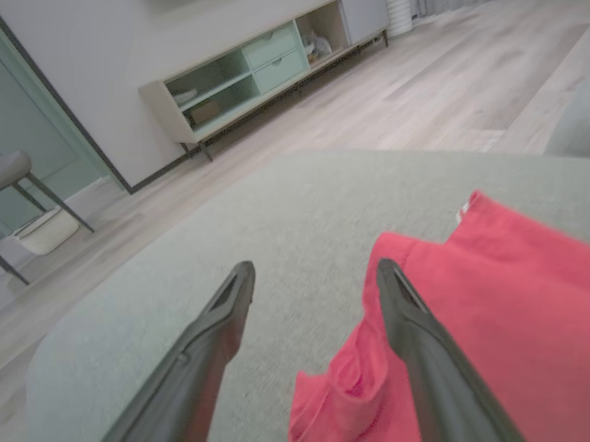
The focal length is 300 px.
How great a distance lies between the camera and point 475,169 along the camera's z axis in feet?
0.91

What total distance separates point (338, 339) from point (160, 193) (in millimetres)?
1882

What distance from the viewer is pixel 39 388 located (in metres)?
0.28

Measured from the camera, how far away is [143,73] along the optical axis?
1890 millimetres

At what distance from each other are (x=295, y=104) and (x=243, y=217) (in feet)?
6.75

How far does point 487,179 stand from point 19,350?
5.156ft

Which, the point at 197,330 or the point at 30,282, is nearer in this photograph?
the point at 197,330

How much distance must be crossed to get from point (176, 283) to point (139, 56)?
2011mm

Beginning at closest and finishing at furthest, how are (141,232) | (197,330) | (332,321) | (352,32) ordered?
(197,330) → (332,321) → (141,232) → (352,32)

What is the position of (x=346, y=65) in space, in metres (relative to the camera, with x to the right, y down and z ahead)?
(0.437, -1.312, 2.640)

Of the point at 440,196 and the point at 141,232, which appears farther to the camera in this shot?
the point at 141,232

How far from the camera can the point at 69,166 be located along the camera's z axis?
2.53 metres

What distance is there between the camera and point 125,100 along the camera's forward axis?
6.137 ft

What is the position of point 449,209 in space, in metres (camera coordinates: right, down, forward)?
(0.123, -0.010, 0.236)

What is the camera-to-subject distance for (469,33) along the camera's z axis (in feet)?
6.81

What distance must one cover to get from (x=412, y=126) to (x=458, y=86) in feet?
1.28

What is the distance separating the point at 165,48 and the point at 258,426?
7.356 ft

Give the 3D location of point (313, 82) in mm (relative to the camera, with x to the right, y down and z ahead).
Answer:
(154, -1154, 2613)

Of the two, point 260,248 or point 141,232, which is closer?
point 260,248

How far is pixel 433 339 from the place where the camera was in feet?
0.22

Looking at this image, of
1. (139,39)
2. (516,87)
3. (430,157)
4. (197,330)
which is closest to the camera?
(197,330)

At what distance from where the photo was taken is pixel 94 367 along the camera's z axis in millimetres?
264

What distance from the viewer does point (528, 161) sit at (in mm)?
263
